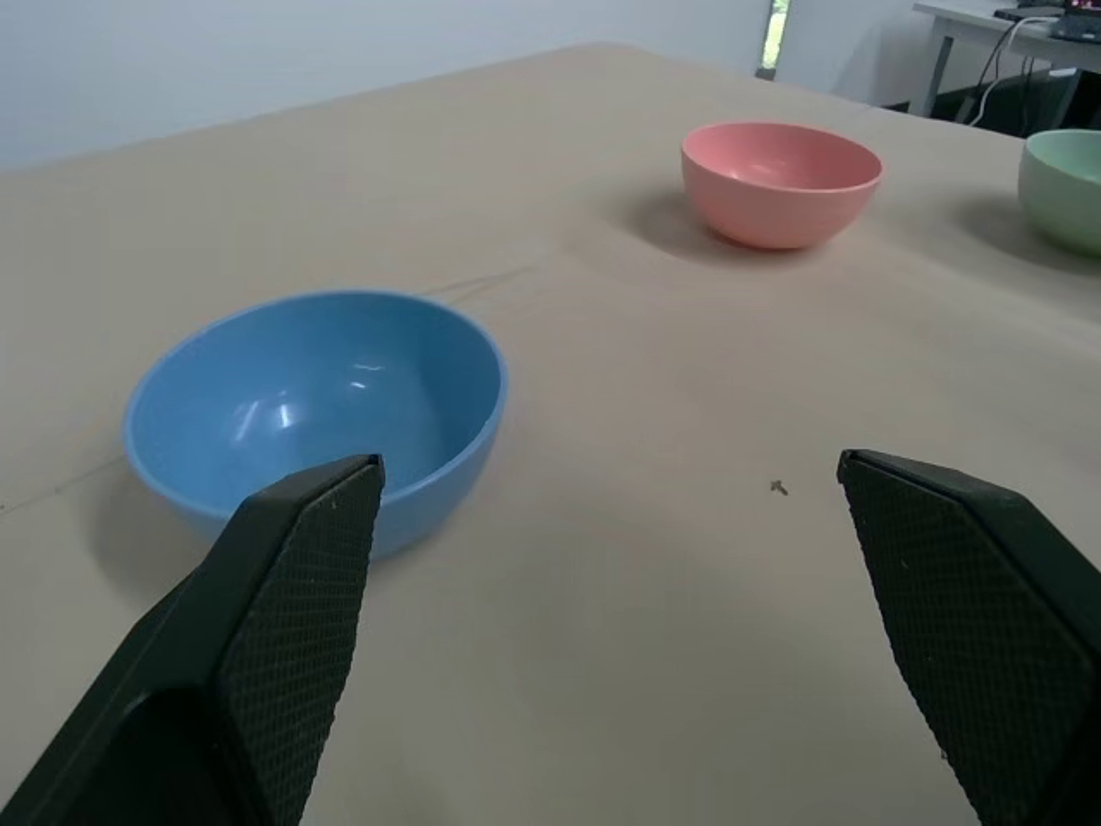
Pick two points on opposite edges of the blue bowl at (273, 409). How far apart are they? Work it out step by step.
True size ~ 13.3 cm
Endpoints: (134, 388), (492, 444)
Apparent size = sqrt((492 - 134)**2 + (444 - 388)**2) = 362 px
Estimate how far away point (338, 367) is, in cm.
30.2
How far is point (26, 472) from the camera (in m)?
0.283
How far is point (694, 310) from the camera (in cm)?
39.0
